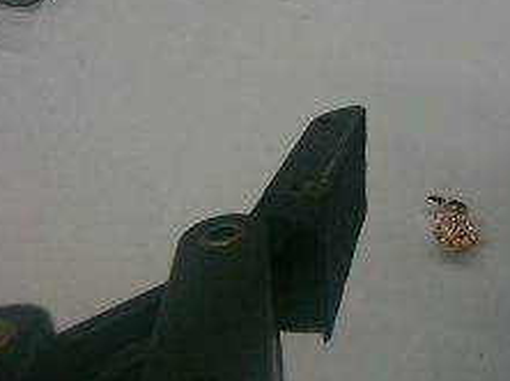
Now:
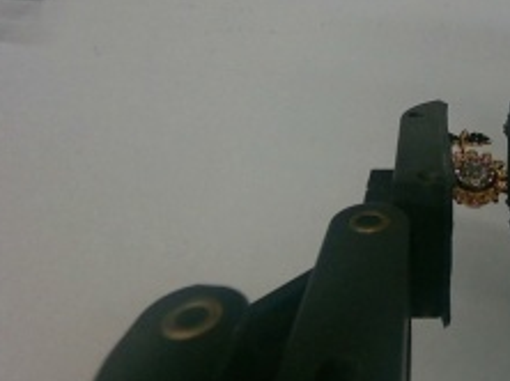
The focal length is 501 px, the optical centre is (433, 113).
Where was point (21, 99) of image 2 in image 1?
[5, 100]
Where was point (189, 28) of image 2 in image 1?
[170, 48]
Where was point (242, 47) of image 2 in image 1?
[216, 67]
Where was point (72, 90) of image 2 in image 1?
[55, 95]
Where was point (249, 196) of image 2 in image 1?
[208, 195]
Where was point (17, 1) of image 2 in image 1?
[12, 12]
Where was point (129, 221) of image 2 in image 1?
[96, 213]
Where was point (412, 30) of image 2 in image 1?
[365, 63]
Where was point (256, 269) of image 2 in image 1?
hidden
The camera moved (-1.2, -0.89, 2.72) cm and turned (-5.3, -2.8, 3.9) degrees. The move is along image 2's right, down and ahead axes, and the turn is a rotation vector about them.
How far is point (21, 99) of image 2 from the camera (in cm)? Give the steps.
Match in image 1: (5, 100)
Lens distortion: too large to triangulate
Depth by eye: about 21.7 cm
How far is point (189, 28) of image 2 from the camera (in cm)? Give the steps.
Match in image 1: (170, 48)
Lens distortion: small
Corrected for the turn = (170, 48) rotated by (5.3, 2.8, -3.9) degrees = (192, 20)
Parallax in y = 20 - 28 = -8 px, too small to triangulate
Depth by eye: about 20.6 cm
